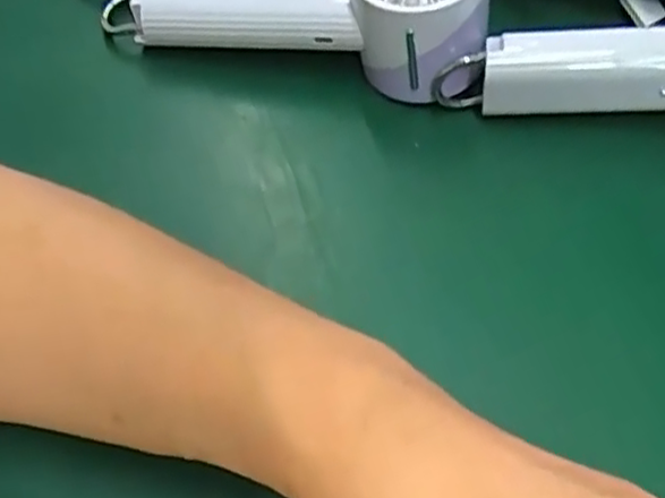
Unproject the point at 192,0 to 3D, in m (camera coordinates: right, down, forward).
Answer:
(-0.070, -0.124, 0.378)

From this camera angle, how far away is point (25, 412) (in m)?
0.268

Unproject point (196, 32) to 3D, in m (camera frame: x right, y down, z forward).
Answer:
(-0.067, -0.107, 0.375)

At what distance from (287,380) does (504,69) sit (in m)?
0.192

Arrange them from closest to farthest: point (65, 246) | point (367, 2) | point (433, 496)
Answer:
point (433, 496), point (65, 246), point (367, 2)

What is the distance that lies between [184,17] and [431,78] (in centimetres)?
12.5

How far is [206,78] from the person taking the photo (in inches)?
15.32

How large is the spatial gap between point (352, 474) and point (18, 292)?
12.3 cm

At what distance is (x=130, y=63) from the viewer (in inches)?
15.68

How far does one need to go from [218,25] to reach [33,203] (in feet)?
0.499

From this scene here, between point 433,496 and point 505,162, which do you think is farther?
point 505,162

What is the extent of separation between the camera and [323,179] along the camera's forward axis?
35.6cm

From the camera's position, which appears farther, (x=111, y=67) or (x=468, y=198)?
(x=111, y=67)

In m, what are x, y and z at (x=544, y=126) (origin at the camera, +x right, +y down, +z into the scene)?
(0.102, -0.059, 0.364)

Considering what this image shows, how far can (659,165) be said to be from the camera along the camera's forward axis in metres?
0.351

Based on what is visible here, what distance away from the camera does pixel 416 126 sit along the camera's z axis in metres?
0.369

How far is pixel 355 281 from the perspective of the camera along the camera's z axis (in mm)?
354

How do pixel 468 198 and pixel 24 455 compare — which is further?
pixel 468 198

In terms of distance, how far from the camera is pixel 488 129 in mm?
365

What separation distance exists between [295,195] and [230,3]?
102 millimetres

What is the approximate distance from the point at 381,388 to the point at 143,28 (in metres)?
0.246

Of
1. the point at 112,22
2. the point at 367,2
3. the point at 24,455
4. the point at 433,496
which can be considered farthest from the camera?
the point at 112,22

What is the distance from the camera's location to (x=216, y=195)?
0.365m
